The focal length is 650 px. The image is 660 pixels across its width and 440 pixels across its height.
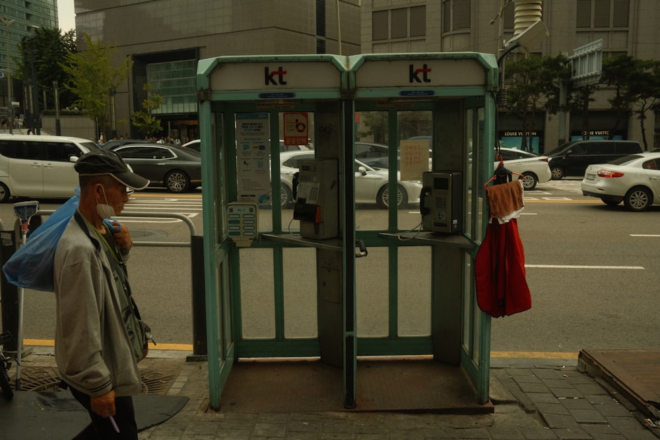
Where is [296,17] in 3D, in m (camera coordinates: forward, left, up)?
(51.06, 2.62, 15.96)

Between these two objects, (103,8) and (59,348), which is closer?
(59,348)

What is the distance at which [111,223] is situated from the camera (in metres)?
3.25

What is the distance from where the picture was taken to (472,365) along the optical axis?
4.80 metres

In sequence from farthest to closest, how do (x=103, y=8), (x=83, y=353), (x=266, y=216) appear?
(x=103, y=8), (x=266, y=216), (x=83, y=353)

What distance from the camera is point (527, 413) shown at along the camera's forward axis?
4.43m

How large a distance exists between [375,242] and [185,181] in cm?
1508

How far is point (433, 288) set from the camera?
525 centimetres

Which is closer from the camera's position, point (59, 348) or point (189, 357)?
point (59, 348)

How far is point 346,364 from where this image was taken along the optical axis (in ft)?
14.5

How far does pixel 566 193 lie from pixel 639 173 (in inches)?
185

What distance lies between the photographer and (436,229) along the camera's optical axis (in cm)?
501

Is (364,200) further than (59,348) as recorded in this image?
Yes

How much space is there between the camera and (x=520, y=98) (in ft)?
115

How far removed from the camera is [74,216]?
9.36 feet

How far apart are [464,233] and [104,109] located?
4096cm

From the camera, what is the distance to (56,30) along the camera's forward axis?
6750 cm

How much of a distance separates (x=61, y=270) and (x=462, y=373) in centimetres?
340

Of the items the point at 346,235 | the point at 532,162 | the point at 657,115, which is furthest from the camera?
the point at 657,115

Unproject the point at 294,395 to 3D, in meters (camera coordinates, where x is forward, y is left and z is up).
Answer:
(4.75, 0.26, -1.29)

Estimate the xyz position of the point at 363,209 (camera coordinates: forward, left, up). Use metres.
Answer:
(5.14, -0.27, 0.08)

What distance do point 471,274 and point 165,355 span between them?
8.86 ft

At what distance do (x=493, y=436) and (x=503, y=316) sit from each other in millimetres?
792
